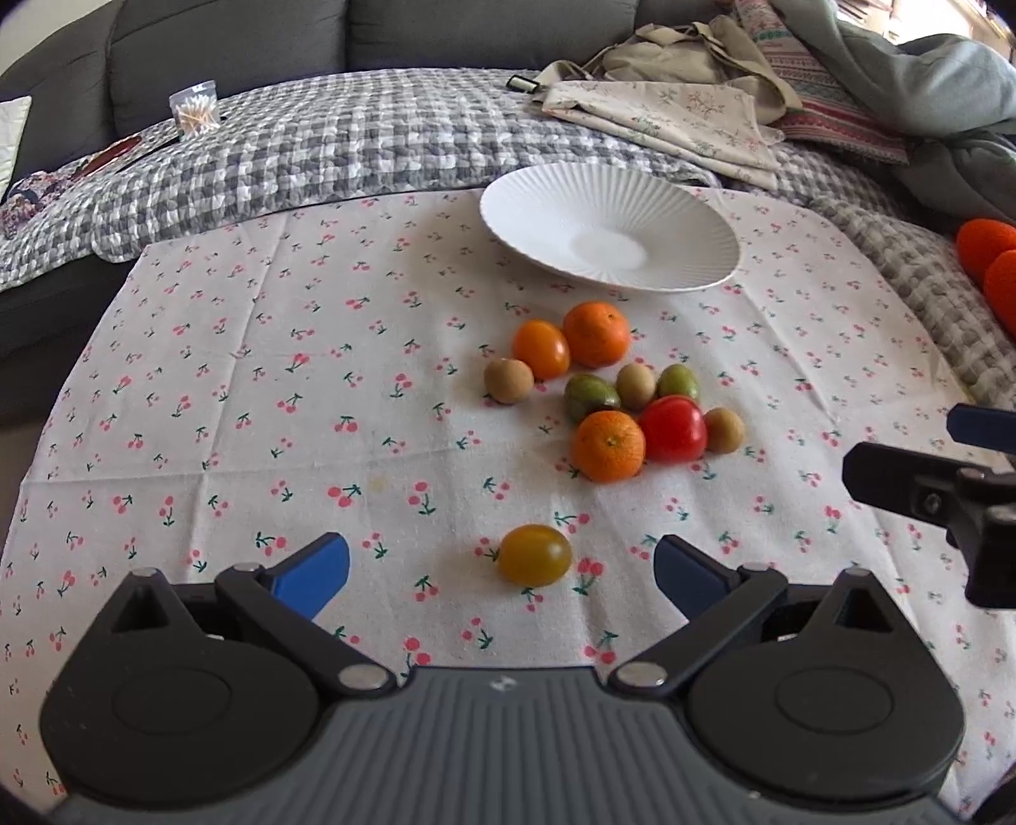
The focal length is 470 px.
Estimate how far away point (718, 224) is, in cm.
35.8
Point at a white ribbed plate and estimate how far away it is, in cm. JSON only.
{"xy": [559, 190], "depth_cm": 39.7}
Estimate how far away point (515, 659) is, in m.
0.189
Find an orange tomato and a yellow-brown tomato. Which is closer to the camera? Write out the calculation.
Orange tomato: pixel (540, 348), depth ≈ 27.5 cm
Yellow-brown tomato: pixel (535, 554), depth ≈ 19.9 cm
Compare the depths: 19.9 < 27.5
Answer: yellow-brown tomato
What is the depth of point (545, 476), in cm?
24.6
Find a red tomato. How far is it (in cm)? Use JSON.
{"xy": [672, 428], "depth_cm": 23.8}
